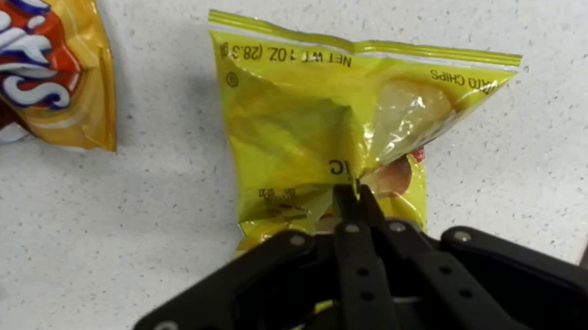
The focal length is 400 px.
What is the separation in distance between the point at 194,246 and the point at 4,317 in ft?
0.477

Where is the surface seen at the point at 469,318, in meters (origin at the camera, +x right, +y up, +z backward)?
(0.036, -0.031, -0.082)

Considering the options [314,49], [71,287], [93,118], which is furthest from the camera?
[71,287]

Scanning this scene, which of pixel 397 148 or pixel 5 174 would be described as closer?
pixel 397 148

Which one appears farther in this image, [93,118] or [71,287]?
[71,287]

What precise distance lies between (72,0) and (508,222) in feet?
0.872

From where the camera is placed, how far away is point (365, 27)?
196 millimetres

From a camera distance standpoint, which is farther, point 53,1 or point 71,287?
point 71,287

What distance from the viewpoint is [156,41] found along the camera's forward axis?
19.1 cm

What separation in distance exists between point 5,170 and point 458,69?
0.765ft

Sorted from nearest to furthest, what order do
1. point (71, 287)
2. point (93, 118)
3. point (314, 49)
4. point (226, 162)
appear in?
1. point (314, 49)
2. point (93, 118)
3. point (226, 162)
4. point (71, 287)

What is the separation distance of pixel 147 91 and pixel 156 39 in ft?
0.088

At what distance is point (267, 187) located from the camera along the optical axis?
16.9 cm

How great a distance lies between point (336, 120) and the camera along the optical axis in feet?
0.490

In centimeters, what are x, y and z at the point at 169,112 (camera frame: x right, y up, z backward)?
(-6.5, 2.8, -20.6)

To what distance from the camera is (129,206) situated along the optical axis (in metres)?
0.229

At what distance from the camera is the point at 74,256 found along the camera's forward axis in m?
0.243

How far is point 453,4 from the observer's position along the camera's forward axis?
7.68 inches

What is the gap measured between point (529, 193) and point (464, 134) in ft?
0.201

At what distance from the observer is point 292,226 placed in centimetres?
17.5

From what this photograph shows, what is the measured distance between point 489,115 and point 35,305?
1.007 ft

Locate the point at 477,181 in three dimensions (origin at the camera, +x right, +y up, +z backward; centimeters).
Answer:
(10.8, -1.0, -23.9)

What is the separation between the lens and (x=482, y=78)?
150 millimetres
